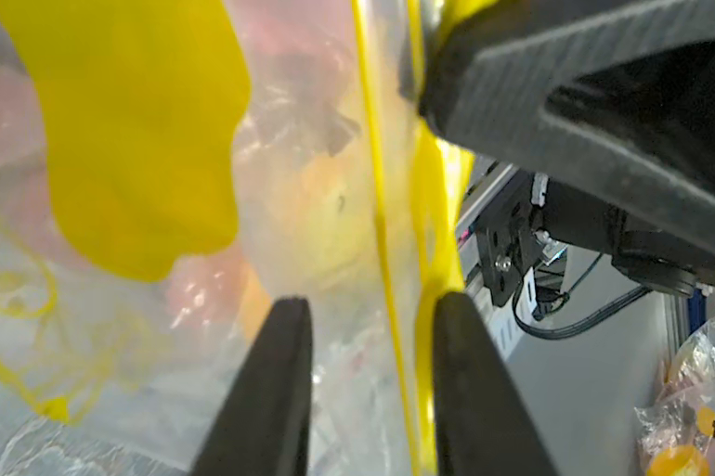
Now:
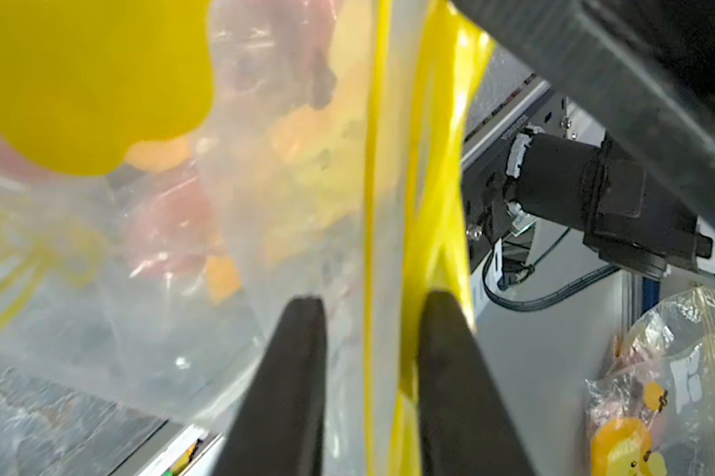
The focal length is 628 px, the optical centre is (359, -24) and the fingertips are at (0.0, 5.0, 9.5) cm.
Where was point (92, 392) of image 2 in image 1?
[140, 442]
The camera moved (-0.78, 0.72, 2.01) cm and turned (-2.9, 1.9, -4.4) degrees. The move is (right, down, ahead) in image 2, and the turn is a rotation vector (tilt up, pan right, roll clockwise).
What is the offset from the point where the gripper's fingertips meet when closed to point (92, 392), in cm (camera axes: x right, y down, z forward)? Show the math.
Match in image 1: (140, 442)
Lens distortion: small, but non-square pixels can throw off triangulation
Depth by eye ≈ 22.7 cm
Right of the camera ≈ -9.7 cm
Down from the camera ≈ 14.1 cm
From the fingertips = (right, down, depth) − fingertips = (-9.7, 14.1, 22.7) − (0.0, 5.0, 9.5) = (-9.7, 9.1, 13.2) cm
Between the fingers? no
